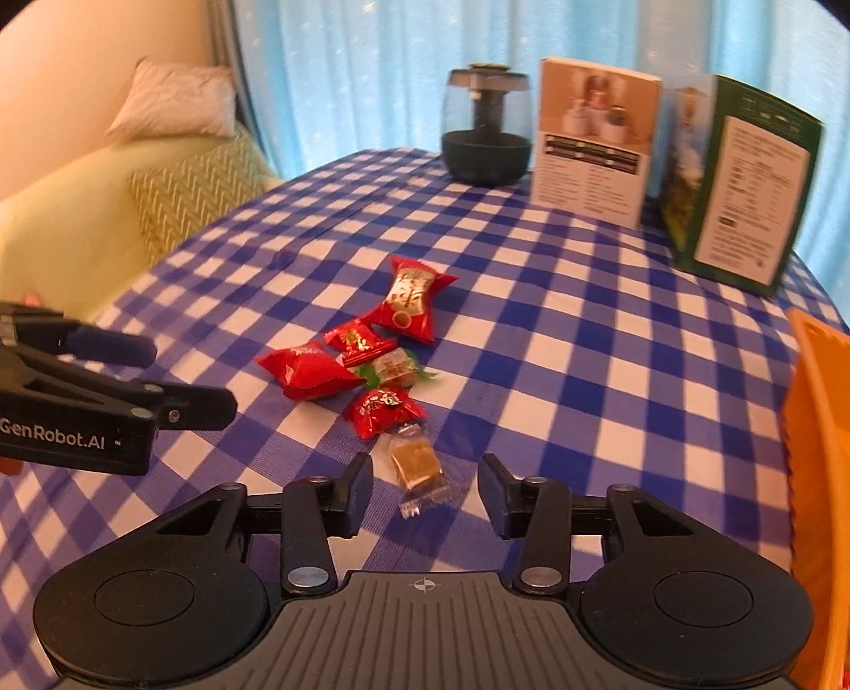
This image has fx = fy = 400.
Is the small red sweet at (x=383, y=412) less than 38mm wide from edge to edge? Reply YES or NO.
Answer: YES.
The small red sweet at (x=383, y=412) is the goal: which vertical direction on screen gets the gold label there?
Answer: down
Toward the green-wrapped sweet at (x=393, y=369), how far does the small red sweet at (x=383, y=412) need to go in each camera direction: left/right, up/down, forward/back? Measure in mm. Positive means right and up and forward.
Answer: [4, 22, 23]
